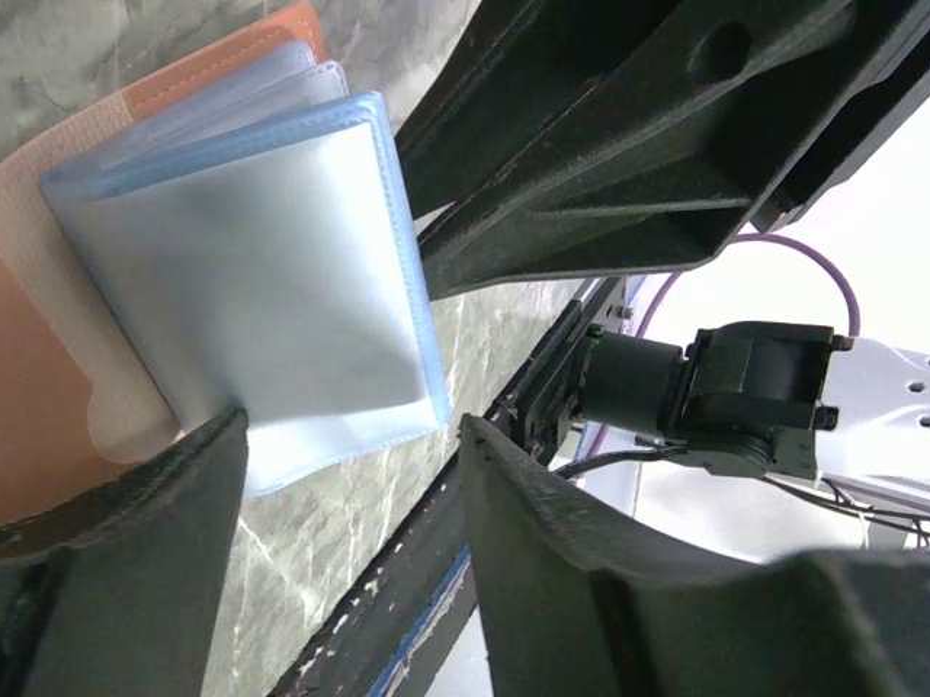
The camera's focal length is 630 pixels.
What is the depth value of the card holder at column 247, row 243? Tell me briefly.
The camera is 120 mm from the card holder at column 247, row 243.

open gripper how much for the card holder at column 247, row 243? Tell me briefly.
About 64 mm.

